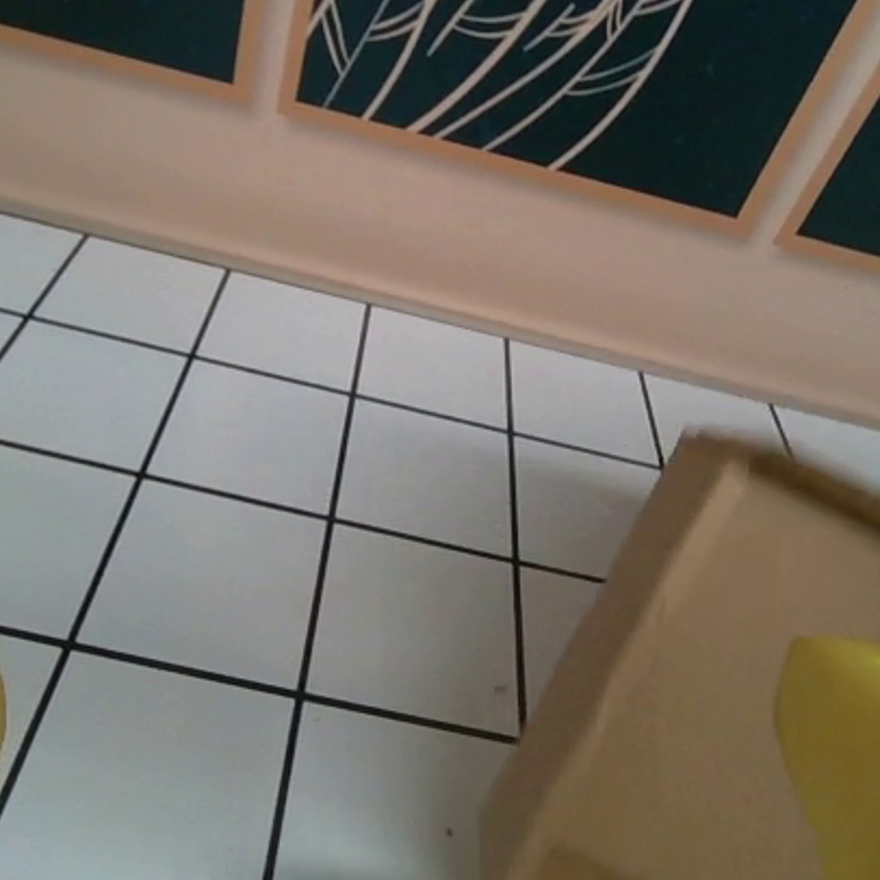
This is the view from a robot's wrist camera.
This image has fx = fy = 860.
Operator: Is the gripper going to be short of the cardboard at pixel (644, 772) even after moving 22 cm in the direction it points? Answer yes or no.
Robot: no
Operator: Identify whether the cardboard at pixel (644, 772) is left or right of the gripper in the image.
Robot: right
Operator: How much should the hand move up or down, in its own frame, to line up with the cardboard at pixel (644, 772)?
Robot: down by 15.7 cm
